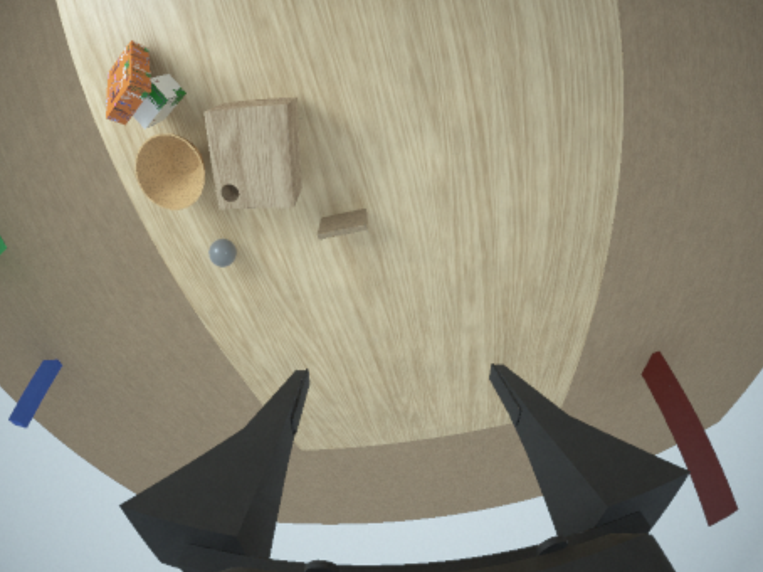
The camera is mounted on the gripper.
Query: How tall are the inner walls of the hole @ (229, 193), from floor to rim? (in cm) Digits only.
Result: 2.3
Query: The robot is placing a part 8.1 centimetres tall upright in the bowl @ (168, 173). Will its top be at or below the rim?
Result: No
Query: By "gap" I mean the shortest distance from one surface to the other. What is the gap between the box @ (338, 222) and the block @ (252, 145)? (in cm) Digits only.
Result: 4.6
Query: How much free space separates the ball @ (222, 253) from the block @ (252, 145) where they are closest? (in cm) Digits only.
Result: 6.8
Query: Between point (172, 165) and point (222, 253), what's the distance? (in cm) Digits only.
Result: 13.6
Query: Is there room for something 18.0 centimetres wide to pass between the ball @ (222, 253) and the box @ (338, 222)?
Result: No
